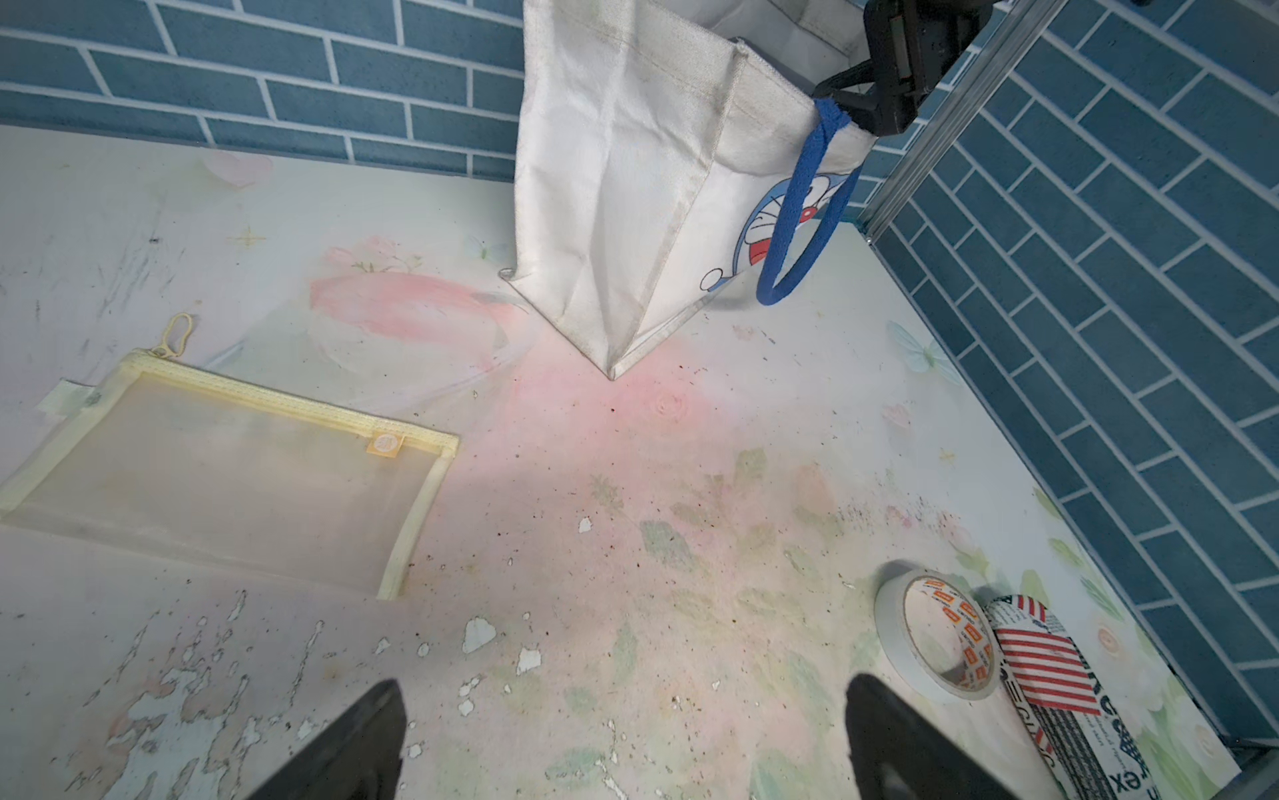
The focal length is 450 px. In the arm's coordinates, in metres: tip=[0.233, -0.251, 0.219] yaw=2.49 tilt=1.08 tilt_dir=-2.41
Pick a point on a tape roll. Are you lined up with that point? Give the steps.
Tape roll: pixel (921, 604)
Spot straight below the gripper: (512, 724)
Gap right in the image ≈ 0.331 m
Gap up in the image ≈ 0.080 m
Image right, in the arm's axes = (cos(yaw), sin(yaw)) = (cos(2.49), sin(2.49)) = (-0.795, 0.606)
Image up, in the arm's axes = (-sin(yaw), cos(yaw)) = (-0.606, -0.795)
Move = gap right × image right + gap up × image up = 0.331 × (-0.795, 0.606) + 0.080 × (-0.606, -0.795) = (-0.312, 0.137) m
New position = tip + move = (0.233, -0.251) + (-0.312, 0.137) = (-0.079, -0.114) m
Distance to move = √((-0.312)² + 0.137²) = 0.341 m
Lined up (within 0.02 m)? 0.341 ≥ 0.02, so no
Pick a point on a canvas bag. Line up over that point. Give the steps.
Canvas bag: pixel (668, 129)
Spot straight below the gripper: (512, 724)
Gap right in the image ≈ 0.037 m
Gap up in the image ≈ 0.291 m
Image right, in the arm's axes = (cos(yaw), sin(yaw)) = (cos(2.49), sin(2.49)) = (-0.795, 0.606)
Image up, in the arm's axes = (-sin(yaw), cos(yaw)) = (-0.606, -0.795)
Move = gap right × image right + gap up × image up = 0.037 × (-0.795, 0.606) + 0.291 × (-0.606, -0.795) = (-0.206, -0.209) m
New position = tip + move = (0.233, -0.251) + (-0.206, -0.209) = (0.027, -0.460) m
Distance to move = √((-0.206)² + (-0.209)²) = 0.293 m
Lined up before moving (within 0.02 m)? 0.293 ≥ 0.02, so no
